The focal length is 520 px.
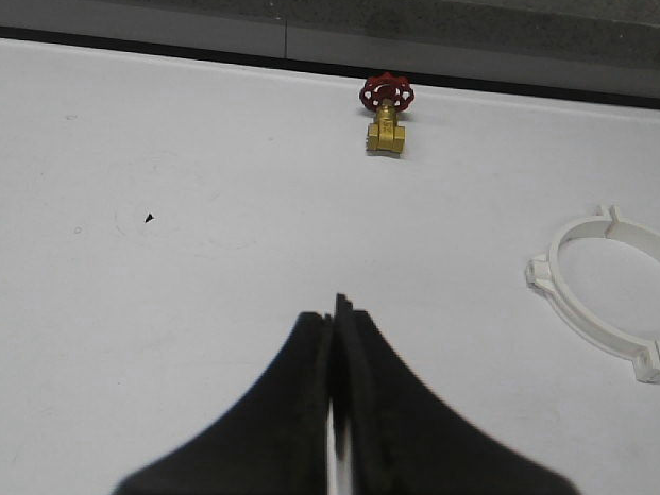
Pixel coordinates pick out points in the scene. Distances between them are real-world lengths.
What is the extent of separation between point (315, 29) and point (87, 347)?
0.364 meters

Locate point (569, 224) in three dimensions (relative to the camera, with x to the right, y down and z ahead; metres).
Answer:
(0.193, -0.019, 0.423)

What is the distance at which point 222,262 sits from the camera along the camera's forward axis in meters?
0.390

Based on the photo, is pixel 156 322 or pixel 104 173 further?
pixel 104 173

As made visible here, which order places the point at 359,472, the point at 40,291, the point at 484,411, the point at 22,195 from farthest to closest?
the point at 22,195 > the point at 40,291 > the point at 484,411 > the point at 359,472

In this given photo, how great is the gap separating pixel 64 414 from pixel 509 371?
11.01 inches

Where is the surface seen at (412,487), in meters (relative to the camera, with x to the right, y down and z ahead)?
(0.009, 0.026, 0.058)

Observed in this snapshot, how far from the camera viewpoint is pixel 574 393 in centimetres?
35.0

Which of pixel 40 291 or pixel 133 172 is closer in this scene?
pixel 40 291

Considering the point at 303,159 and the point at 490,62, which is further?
the point at 490,62

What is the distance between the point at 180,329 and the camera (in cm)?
35.3

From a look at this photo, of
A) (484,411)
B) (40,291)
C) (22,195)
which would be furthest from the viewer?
(22,195)

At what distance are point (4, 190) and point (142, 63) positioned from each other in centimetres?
20.0

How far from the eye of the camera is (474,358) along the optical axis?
359 mm

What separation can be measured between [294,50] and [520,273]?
0.322 meters

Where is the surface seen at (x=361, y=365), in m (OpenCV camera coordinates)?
(0.006, 0.021, 0.093)

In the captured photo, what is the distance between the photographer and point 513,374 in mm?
354

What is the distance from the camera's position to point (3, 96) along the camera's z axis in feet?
1.583

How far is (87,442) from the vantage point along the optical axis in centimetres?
30.4

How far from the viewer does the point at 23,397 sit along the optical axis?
1.036 feet

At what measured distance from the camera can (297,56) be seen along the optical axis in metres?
0.549

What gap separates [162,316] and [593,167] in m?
0.410

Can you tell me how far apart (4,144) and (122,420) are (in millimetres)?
277
